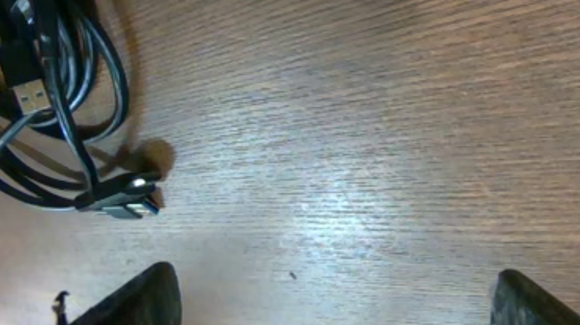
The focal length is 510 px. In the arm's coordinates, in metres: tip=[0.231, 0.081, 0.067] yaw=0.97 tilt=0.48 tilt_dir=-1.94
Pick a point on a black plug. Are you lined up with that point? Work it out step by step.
Black plug: at (118, 198)
Where the gripper would land: (457, 102)
Gap right in the picture ≈ -0.166 m
Gap up in the picture ≈ -0.099 m
Picture right, in the arm's axes = (cos(yaw), sin(yaw)) = (cos(0.97), sin(0.97)) = (0.565, 0.825)
Picture up, in the arm's axes = (-sin(yaw), cos(yaw)) = (-0.825, 0.565)
Move = gap right × picture right + gap up × picture up = -0.166 × (0.565, 0.825) + (-0.099) × (-0.825, 0.565) = (-0.012, -0.193) m
New position = tip + move = (0.231, 0.081) + (-0.012, -0.193) = (0.219, -0.112) m
Distance to move = √((-0.012)² + (-0.193)²) = 0.193 m
Lined up (within 0.02 m)? 0.193 ≥ 0.02, so no
